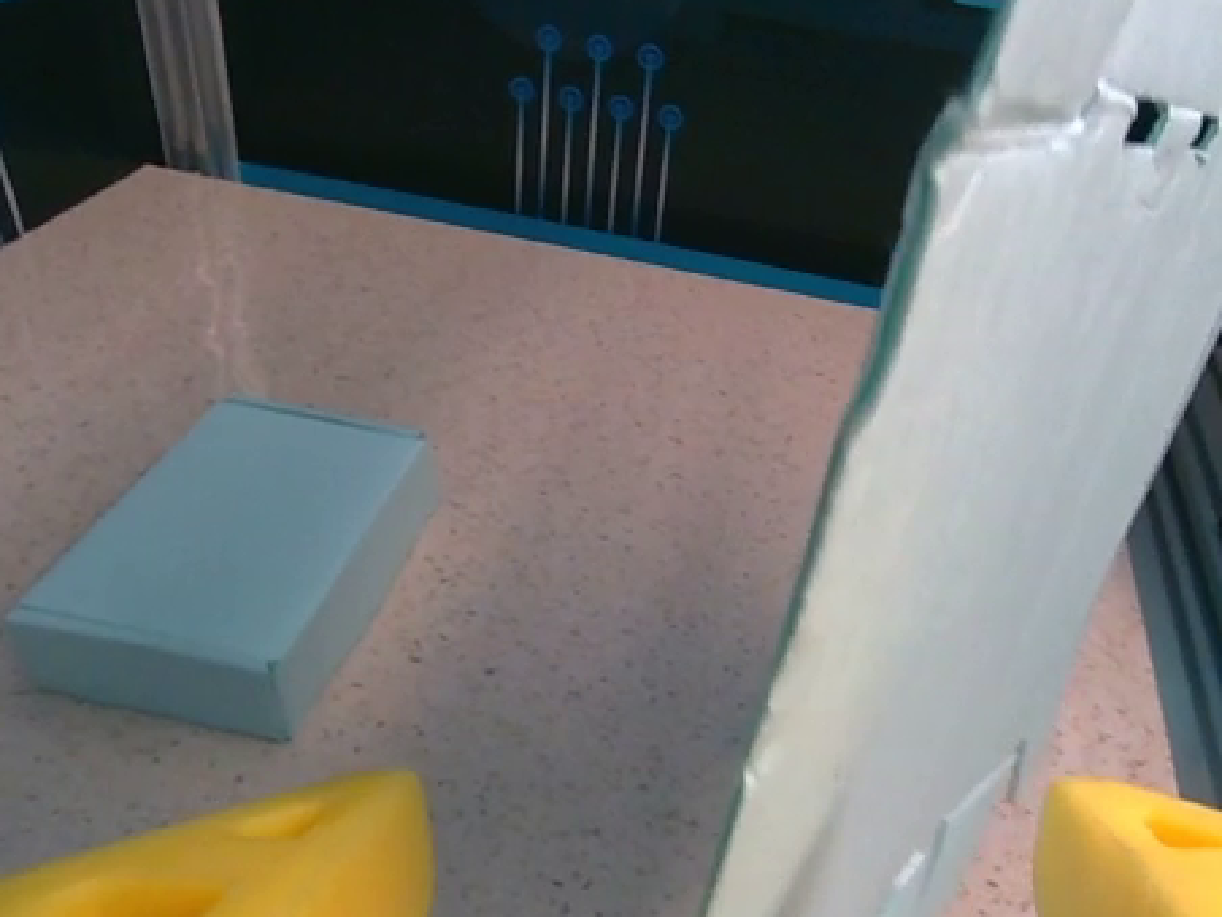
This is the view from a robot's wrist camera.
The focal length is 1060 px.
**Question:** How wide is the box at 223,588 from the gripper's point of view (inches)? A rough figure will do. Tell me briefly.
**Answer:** Close to 4in.

